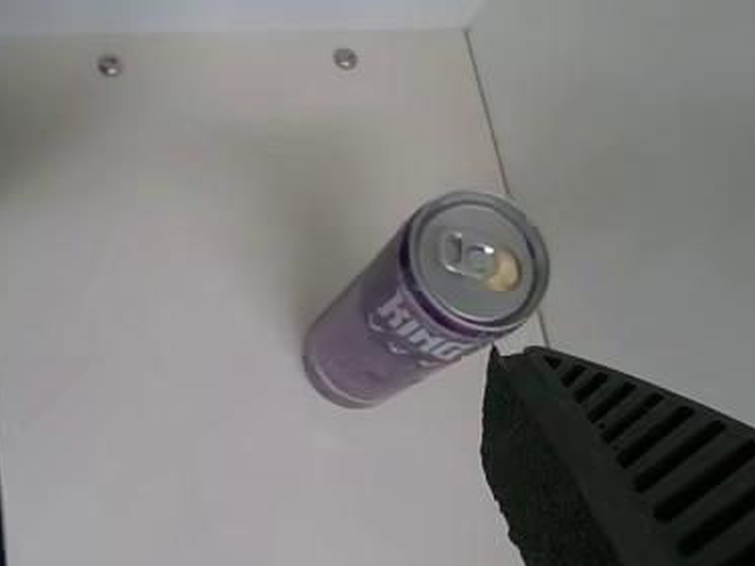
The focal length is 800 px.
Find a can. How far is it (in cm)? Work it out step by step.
Pixel: (399, 322)
Edges: (375, 257), (471, 352)
Size in pixels = √((471 − 375)² + (352 − 257)²) = 135 px
True size ≈ 5.1 cm
Distance from the camera = focal length × true size ÷ size in pixels = 800 × 5.1 ÷ 135 = 30.2 cm
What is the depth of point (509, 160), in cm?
47.2
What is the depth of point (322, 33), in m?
0.480
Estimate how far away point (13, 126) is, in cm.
42.4
